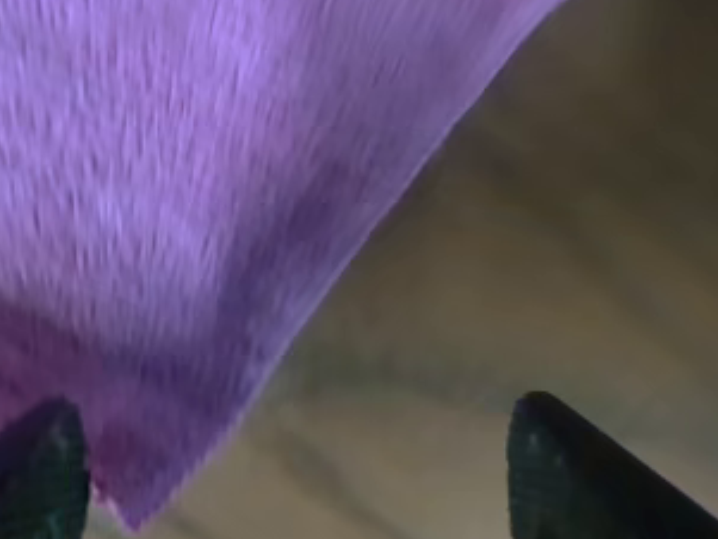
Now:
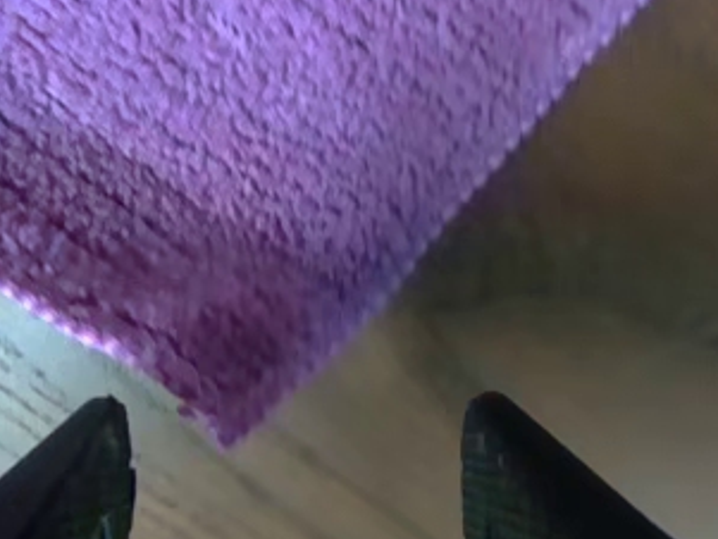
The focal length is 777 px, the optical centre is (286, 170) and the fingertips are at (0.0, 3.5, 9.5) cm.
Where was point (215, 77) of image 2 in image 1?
[100, 252]
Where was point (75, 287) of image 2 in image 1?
out of view
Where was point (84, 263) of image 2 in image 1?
[1, 398]
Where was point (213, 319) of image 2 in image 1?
[113, 433]
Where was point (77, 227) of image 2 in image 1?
out of view
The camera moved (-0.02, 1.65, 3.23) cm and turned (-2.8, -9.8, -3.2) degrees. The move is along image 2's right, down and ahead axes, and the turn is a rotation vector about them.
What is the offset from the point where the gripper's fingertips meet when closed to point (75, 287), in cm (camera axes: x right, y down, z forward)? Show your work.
Same point in image 1: out of view, so can't triangulate
Estimated depth ≈ 10.9 cm
Right of the camera = (x - centre x) × depth / focal length = (75 - 286) × 10.9 / 777 = -3.0 cm
Down from the camera = (y - centre y) × depth / focal length = (287 - 170) × 10.9 / 777 = 1.6 cm
Offset = (right, down, depth) - fingertips = (-3.0, 1.6, 10.9) - (0.0, 3.5, 9.5) = (-3.0, -1.9, 1.4) cm
Between the fingers? no
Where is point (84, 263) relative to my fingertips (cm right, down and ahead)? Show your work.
Same point in image 1: (1, 398)
Lens distortion: small
Corrected for the turn = (1, 398) rotated by (2.8, 9.8, 3.2) degrees = (136, 336)
Shift in y = 336 - 263 = 73 px
Pixels from centre = 336 - 170 = 166 px
Depth = (focal length × move down - pixels from centre × move ahead) / shift = (777 × 1.65 - 166 × 3.23) / 73 = (1282.05 - 536.18) / 73 = 745.87 / 73 = 10.2 cm
Right of the camera = (x - centre x) × depth / focal length = (84 - 286) × 10.2 / 777 = -2.7 cm
Down from the camera = (y - centre y) × depth / focal length = (263 - 170) × 10.2 / 777 = 1.2 cm
Offset = (right, down, depth) - fingertips = (-2.7, 1.2, 10.2) - (0.0, 3.5, 9.5) = (-2.7, -2.3, 0.7) cm
Between the fingers? no
